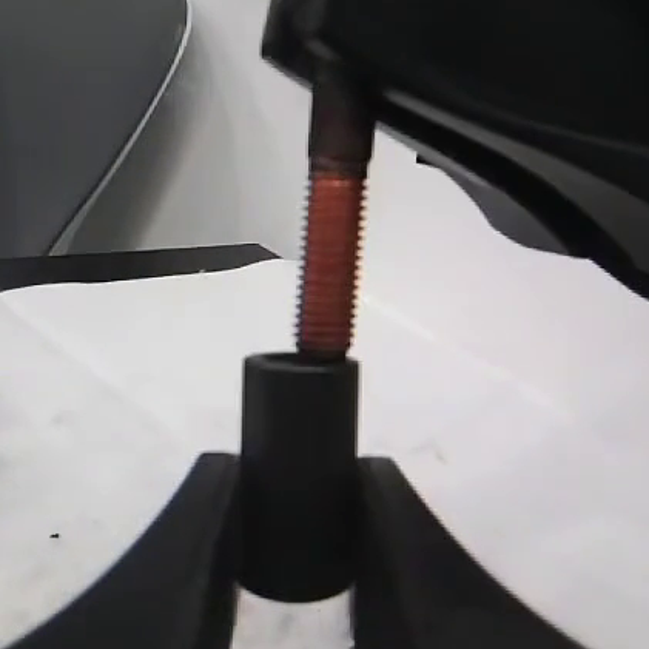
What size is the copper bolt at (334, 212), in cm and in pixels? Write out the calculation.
Physical span ≈ 4.1 cm
Edges: (321, 358), (347, 76)
Apparent span = √((347 − 321)² + (358 − 76)²) = 283 px
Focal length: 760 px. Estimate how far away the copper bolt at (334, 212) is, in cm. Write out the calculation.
Distance = focal length × physical span ÷ apparent span = 760 × 4.1 ÷ 283 = 11.0 cm
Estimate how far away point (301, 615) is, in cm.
36.4
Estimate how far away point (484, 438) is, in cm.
60.4
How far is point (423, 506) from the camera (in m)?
0.100
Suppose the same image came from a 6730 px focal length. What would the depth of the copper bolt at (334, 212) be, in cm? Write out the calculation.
Distance = focal length × physical span ÷ apparent span = 6730 × 4.1 ÷ 283 = 97.5 cm
